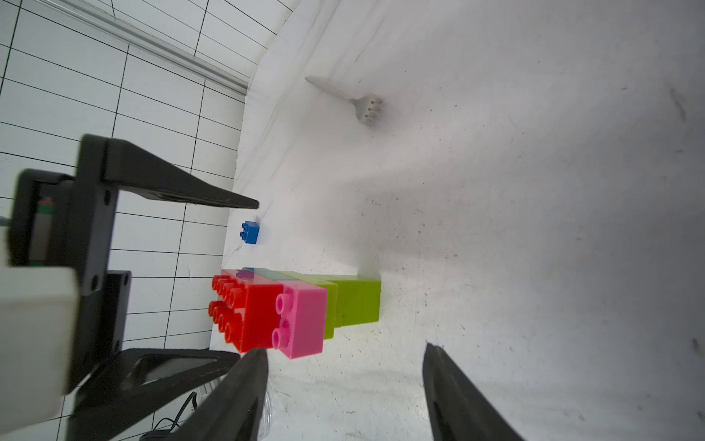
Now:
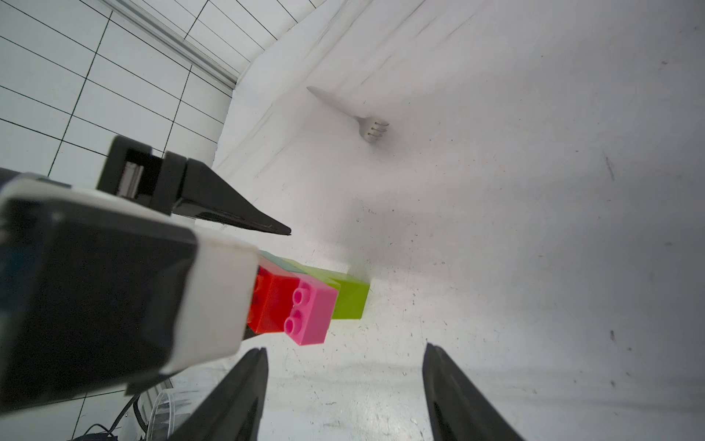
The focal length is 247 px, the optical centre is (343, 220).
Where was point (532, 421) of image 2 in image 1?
out of view
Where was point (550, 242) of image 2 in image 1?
[592, 220]
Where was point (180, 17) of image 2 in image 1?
[186, 35]
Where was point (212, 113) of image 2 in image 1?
[230, 122]
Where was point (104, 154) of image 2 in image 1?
hidden
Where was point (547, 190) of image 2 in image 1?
[583, 150]
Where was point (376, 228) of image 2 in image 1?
[381, 221]
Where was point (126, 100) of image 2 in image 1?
[152, 126]
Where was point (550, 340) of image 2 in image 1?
[600, 352]
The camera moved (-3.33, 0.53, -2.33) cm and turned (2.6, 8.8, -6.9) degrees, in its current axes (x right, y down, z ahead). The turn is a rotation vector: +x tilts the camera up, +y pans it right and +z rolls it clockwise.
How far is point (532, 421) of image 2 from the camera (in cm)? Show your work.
Same point in image 1: out of view, so can't triangulate
Depth by eye ≈ 13.7 cm
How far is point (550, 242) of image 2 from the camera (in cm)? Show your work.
Same point in image 1: (592, 220)
Lens distortion: small
Corrected for the turn = (592, 220) rotated by (-2.6, -8.8, 6.9) degrees = (524, 255)
Shift in x = 524 - 550 = -26 px
Pixels from centre = 524 - 343 = 181 px
Depth = (focal length × move right - pixels from centre × move ahead) / shift = (247 × (-3.33) - 181 × (-2.33)) / (-26) = (-822.51 - (-421.73)) / (-26) = -400.78 / (-26) = 15.4 cm
